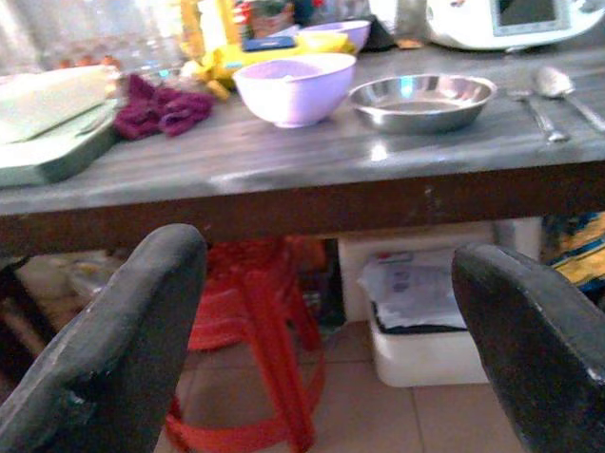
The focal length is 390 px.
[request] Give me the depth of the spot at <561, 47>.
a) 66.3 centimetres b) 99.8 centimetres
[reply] a
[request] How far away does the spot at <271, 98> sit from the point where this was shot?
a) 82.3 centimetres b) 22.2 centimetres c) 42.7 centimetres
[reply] c
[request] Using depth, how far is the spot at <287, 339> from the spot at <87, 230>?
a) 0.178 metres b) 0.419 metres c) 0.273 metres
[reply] b
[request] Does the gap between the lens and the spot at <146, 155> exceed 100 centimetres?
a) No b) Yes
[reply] a
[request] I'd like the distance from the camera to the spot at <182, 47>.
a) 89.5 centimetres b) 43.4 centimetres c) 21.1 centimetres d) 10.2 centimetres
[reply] a
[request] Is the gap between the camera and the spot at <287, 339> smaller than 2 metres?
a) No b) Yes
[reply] b
